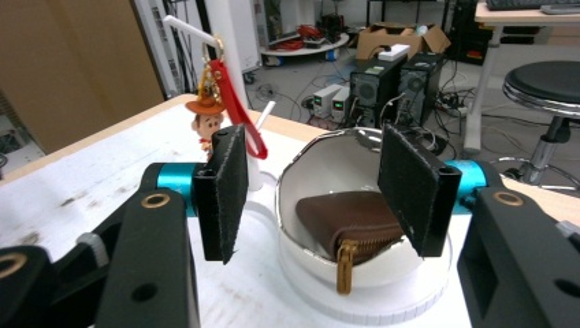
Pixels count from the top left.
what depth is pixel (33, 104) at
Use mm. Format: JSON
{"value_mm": 1474}

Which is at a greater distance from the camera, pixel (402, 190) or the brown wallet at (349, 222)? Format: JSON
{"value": "brown wallet at (349, 222)"}

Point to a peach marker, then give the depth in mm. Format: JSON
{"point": null, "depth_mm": null}

